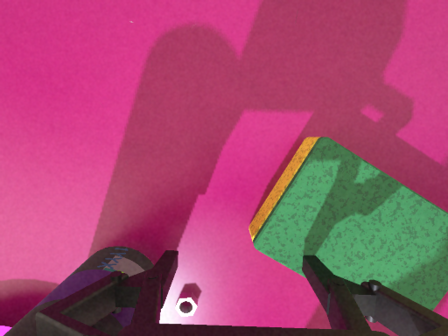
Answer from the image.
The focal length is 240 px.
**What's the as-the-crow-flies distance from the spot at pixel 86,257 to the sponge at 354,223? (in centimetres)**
I get 16.9 cm.

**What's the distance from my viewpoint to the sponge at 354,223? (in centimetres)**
About 13.2 cm.

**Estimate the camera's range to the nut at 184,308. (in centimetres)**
Its depth is about 16.4 cm.

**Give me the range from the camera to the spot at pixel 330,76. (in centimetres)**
Its depth is about 14.9 cm.

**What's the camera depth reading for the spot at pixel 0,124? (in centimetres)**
15.0 cm from the camera.

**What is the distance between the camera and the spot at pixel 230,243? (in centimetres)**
Approximately 16.2 cm.

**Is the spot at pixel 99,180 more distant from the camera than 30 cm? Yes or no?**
no

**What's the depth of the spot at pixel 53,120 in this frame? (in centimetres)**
The spot at pixel 53,120 sits about 15.0 cm away.

